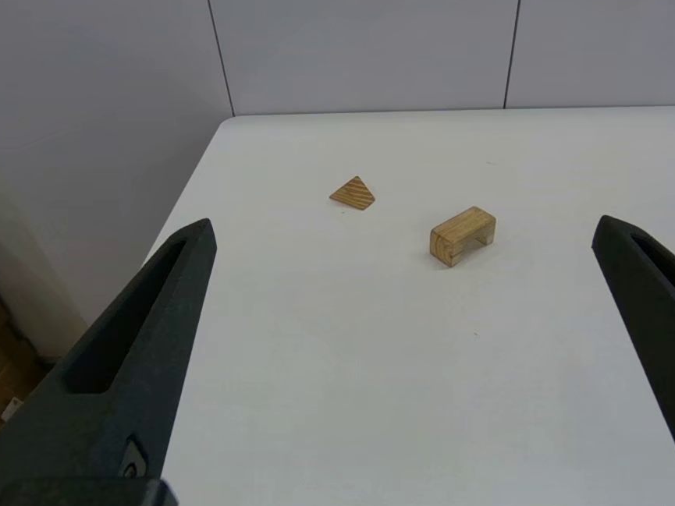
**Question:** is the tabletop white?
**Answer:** Yes, the tabletop is white.

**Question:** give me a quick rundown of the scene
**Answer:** A white table holds a triangular wooden piece and a wooden block with an arched cutout, set apart from each other. Dark gripper fingers come in from the left and right edges. Plain grey panels stand behind and to the left of the table.

**Question:** how far away is the spot at 474,468 from the arched block at 463,235
A rough figure will do.
**Answer:** 210 millimeters

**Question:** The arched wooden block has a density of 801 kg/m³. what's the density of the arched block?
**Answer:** 801 kg/m³.

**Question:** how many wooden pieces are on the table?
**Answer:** Two wooden pieces.

**Question:** Does the gap between the lens and the spot at 192,281 exceed 60 millimeters?
**Answer:** Yes

**Question:** Quick one: the spot at 484,9 or the arched block at 463,235, which is farther out from the camera?
**Answer:** The spot at 484,9

